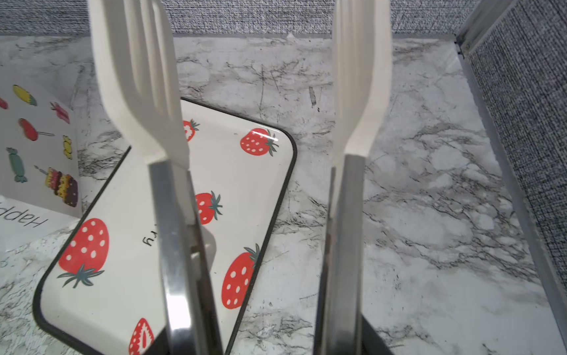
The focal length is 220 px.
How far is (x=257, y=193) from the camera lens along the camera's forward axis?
1.122ft

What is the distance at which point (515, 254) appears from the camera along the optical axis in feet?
1.061

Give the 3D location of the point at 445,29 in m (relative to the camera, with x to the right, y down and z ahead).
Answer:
(0.351, -0.302, 0.498)

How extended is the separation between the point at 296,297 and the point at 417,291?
0.515 ft

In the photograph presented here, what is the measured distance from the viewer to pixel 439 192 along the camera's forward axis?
13.92 inches

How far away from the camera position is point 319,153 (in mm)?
373

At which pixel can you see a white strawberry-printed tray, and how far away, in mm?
[127, 282], 292 mm

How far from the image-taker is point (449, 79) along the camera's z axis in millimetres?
435

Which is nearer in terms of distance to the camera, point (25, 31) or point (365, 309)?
point (365, 309)

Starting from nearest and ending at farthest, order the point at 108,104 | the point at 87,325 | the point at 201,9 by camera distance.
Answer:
1. the point at 108,104
2. the point at 87,325
3. the point at 201,9

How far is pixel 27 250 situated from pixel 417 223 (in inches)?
22.55

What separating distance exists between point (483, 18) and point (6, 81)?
2.700ft

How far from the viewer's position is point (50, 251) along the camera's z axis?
30.6cm

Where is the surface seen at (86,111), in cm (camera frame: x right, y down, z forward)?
(-37.6, -11.7, 39.5)

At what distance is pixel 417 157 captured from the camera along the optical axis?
1.226ft

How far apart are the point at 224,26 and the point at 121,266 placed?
0.489 meters

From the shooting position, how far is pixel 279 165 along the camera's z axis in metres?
0.359

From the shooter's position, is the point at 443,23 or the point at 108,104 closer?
the point at 108,104
